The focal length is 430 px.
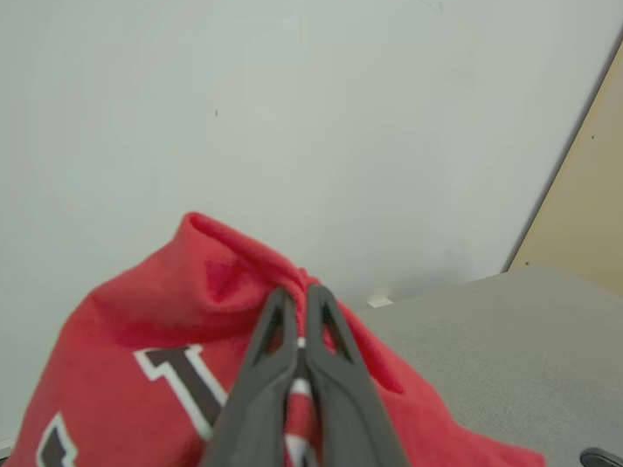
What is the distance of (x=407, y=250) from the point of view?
115.1 centimetres

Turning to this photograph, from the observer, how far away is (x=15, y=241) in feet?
1.668

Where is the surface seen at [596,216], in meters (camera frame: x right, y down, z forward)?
(0.785, -0.047, 1.199)

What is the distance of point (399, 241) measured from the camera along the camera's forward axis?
1109 mm

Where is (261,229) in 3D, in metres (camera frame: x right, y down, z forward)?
(-0.091, -0.007, 0.773)

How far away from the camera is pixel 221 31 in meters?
0.586

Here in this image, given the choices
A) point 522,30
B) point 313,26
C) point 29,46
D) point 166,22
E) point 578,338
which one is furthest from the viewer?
point 522,30

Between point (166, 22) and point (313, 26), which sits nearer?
point (166, 22)

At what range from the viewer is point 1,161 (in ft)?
1.536

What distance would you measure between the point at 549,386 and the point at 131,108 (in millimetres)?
710

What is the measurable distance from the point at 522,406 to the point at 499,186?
901 millimetres

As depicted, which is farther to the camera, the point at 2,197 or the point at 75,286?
the point at 75,286

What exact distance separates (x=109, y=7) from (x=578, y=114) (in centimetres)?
142.2

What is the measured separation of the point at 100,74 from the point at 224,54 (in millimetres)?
173

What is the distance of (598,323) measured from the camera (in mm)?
869

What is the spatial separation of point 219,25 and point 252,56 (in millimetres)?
65

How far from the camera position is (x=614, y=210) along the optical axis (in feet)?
3.833

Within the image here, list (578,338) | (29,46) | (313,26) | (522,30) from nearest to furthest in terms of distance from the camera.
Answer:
(29,46), (313,26), (578,338), (522,30)

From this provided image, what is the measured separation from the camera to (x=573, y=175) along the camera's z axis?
122.5 cm

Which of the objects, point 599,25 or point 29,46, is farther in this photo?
point 599,25

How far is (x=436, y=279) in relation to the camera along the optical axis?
1.342m

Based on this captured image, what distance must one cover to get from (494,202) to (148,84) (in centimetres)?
114.3

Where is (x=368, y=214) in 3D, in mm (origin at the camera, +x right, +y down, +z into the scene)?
(127, -42, 970)
